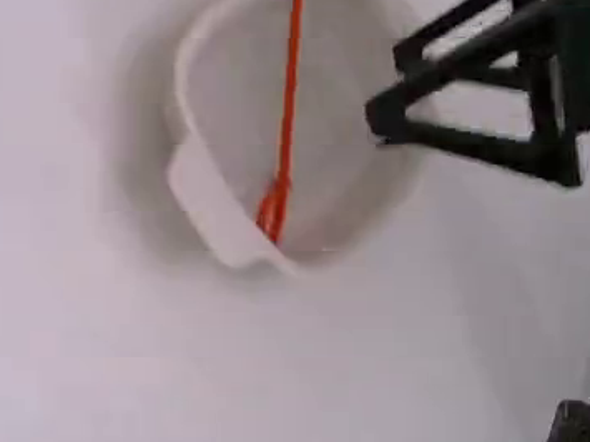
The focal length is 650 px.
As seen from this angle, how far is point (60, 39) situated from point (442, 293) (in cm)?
30.5

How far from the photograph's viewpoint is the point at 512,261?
541 millimetres

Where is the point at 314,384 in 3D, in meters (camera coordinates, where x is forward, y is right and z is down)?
(0.360, 0.010, 0.089)

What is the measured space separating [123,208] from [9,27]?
0.09m

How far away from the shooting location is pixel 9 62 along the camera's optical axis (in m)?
0.27

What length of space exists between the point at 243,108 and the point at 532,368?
0.33 meters

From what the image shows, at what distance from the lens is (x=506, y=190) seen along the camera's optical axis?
1.834 feet

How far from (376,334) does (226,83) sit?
17.7 centimetres

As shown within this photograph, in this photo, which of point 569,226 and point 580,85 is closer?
point 580,85

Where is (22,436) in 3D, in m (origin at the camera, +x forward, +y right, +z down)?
(0.244, -0.106, 0.084)

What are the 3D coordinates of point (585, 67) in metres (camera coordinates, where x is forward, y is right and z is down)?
(0.222, 0.095, -0.051)

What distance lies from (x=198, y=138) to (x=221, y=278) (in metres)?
0.08

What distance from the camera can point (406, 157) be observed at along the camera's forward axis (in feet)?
1.35

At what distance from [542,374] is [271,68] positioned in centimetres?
33.8

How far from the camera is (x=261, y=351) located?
13.29 inches

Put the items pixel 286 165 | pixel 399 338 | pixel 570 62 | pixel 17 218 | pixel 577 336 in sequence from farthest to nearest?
pixel 577 336
pixel 399 338
pixel 286 165
pixel 17 218
pixel 570 62

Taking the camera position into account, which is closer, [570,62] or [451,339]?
[570,62]

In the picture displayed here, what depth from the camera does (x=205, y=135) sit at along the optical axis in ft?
1.10

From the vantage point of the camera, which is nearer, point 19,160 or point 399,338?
point 19,160

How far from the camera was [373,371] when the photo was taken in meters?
0.40

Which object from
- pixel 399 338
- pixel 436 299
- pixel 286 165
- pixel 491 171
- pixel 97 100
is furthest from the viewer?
pixel 491 171

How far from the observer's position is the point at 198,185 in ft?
0.90

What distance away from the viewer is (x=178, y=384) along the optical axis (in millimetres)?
299
